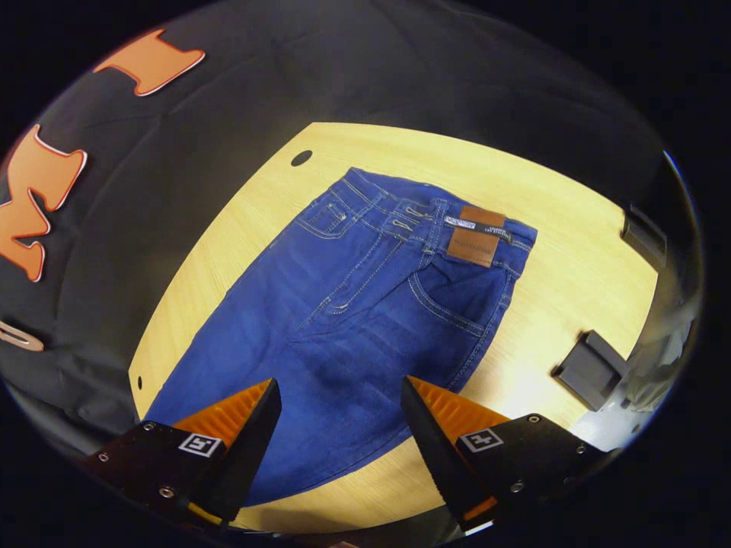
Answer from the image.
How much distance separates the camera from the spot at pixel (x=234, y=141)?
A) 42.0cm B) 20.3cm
A
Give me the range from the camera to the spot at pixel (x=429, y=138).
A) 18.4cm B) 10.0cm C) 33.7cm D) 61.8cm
C
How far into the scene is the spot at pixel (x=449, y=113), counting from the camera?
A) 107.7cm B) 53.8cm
B
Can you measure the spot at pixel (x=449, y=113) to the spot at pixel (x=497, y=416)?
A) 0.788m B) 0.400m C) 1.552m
A
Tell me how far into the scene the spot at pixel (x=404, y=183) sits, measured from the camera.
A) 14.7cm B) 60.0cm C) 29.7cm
C
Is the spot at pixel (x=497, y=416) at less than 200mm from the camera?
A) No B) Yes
B
